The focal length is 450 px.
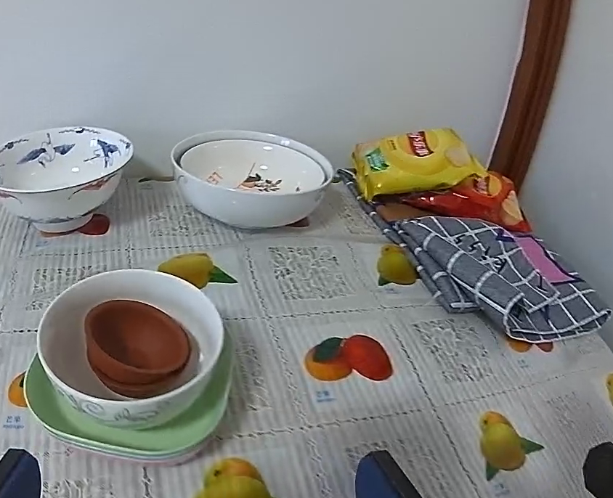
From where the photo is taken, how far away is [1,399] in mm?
270

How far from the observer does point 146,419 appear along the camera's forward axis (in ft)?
0.79

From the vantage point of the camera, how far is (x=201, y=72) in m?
0.57

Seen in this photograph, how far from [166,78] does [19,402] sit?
17.75 inches

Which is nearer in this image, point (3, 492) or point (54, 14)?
point (3, 492)

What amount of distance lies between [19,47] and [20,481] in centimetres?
56.8

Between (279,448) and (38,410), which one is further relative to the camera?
(279,448)

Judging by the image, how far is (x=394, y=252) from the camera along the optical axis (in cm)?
54.4

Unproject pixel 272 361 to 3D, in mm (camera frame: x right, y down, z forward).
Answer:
(-28, 94, 369)

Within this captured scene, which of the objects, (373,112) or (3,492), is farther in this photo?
(373,112)

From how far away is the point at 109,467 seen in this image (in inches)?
10.02

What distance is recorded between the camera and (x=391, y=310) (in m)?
0.46

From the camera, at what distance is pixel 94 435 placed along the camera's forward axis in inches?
9.55

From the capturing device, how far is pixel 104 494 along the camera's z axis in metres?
0.24

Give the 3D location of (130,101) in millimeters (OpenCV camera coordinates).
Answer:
(-223, -207, 550)

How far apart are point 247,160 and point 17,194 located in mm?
316

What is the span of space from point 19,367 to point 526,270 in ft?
1.92

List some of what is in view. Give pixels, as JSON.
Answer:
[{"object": "stacked bowls", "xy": [131, 357]}]
